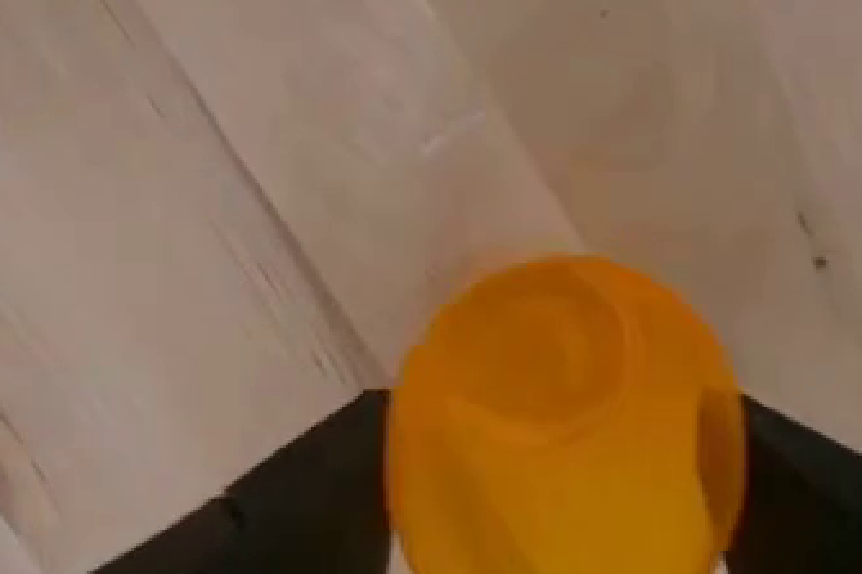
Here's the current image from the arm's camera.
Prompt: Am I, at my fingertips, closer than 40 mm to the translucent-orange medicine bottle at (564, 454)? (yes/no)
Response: yes

